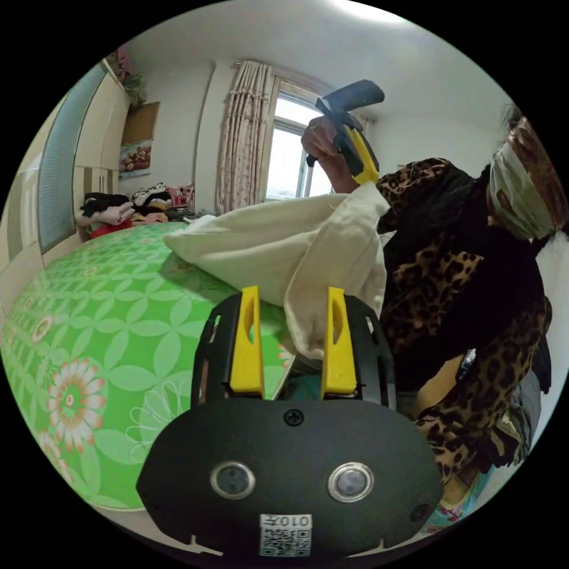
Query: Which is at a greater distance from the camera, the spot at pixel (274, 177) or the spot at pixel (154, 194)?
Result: the spot at pixel (274, 177)
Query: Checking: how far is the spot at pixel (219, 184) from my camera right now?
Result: 1.82 m
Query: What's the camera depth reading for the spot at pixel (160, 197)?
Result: 1.40 m
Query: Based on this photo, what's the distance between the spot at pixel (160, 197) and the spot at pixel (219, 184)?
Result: 0.76 m
